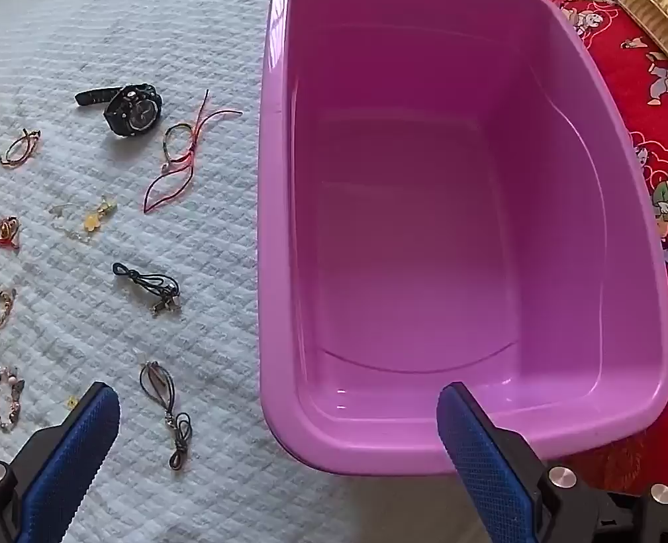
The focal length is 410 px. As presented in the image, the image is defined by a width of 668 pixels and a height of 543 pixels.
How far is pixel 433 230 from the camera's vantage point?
0.392m

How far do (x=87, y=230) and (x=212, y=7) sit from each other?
359mm

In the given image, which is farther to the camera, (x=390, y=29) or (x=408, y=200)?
(x=408, y=200)

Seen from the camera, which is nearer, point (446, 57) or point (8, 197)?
point (446, 57)

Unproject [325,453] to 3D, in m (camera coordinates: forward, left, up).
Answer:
(0.163, 0.002, -0.078)

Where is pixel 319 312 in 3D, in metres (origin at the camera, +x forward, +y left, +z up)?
(0.361, 0.013, -0.036)

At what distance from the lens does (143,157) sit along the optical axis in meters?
0.400

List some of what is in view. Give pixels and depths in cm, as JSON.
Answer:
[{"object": "pink basin", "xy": [462, 205], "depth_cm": 40.2}]

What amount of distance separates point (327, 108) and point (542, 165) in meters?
0.227

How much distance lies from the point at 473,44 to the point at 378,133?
0.144 meters

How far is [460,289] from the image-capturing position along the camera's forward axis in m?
0.377

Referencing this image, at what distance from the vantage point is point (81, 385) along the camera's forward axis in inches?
13.07

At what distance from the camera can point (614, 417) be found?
174mm

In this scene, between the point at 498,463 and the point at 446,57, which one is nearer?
the point at 498,463

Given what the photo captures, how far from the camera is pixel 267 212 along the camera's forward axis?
0.634ft

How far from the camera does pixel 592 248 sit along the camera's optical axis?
26.7 centimetres

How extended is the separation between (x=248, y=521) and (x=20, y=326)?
31.6 cm

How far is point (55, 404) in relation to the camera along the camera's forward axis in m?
0.324
